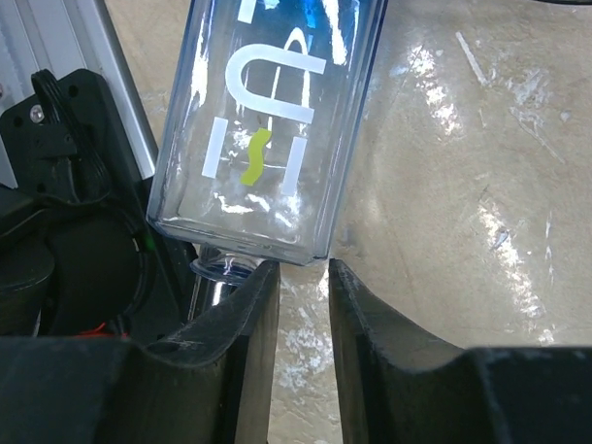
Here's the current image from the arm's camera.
Is 6 centimeters more than the distance from the fingertips to the bottle at pixel column 280, row 36? True or false?
Answer:
false
